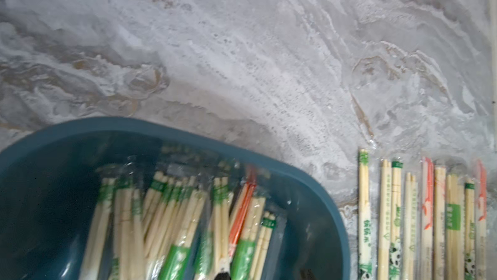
distance from camera to the shallow dark teal plastic tray at (32, 191) = 9.3 cm
gripper-frame up/down to the shallow dark teal plastic tray at (32, 191) = Up by 3.4 cm
the shallow dark teal plastic tray at (32, 191) left or right of hand = Left
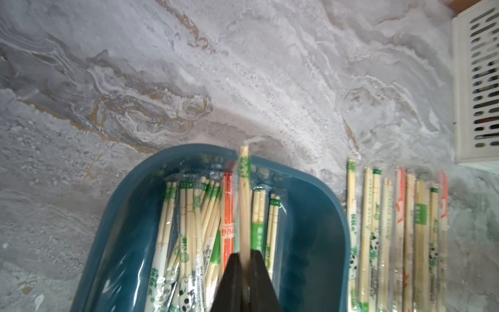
distance from camera to the shallow dark teal plastic tray at (316, 243) = 15.5 cm
the shallow dark teal plastic tray at (316, 243) left or right of hand = Right
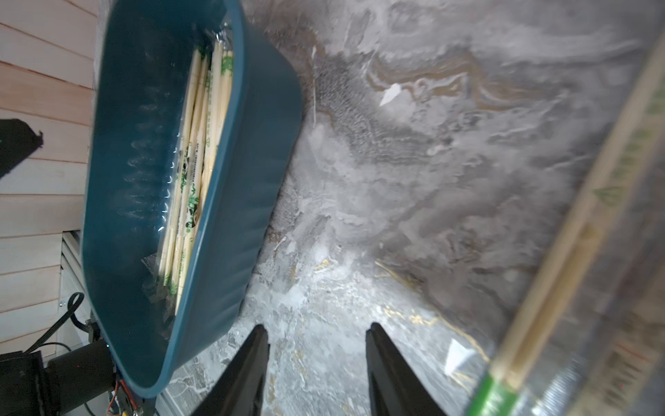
distance from camera to the shallow dark teal plastic tray at (149, 44) = 17.9 cm
the shallow dark teal plastic tray at (149, 44) left or right of hand = Left
